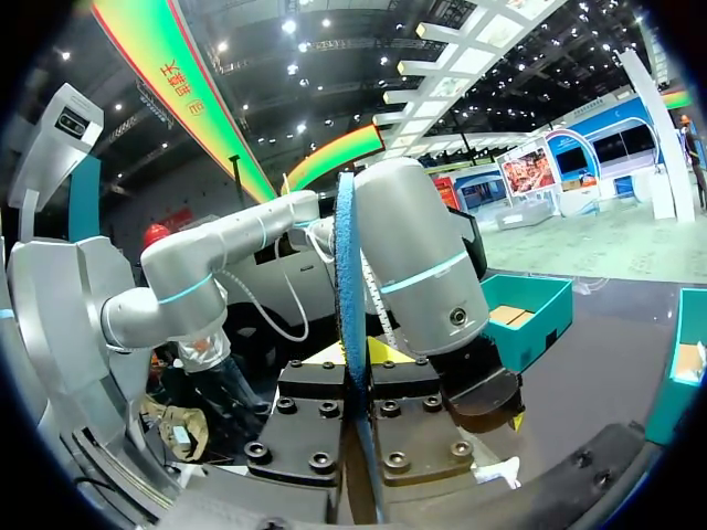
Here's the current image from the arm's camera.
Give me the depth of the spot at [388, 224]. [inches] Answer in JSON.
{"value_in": 7.7}

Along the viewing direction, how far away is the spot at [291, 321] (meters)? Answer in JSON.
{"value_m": 2.568}

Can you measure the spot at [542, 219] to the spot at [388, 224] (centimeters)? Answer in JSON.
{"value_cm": 732.2}

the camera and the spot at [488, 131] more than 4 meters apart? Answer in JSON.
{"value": true}

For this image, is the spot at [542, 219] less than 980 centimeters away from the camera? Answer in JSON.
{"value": true}

